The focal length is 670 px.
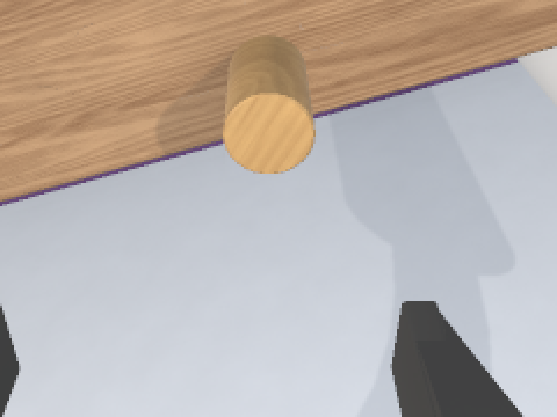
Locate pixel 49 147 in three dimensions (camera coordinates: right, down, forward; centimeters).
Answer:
(-11.8, -3.2, 34.1)

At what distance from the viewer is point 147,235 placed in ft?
3.141

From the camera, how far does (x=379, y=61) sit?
1.047 ft

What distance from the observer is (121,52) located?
313mm

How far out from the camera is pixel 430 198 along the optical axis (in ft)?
2.744

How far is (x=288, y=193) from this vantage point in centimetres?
93.7

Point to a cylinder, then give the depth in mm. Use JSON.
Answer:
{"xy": [268, 107], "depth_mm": 260}

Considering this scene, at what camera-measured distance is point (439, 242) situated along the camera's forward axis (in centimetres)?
76.7

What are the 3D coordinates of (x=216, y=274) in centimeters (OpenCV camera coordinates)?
(-7.8, 8.2, 83.8)

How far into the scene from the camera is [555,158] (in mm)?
827

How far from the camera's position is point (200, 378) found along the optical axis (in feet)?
2.315
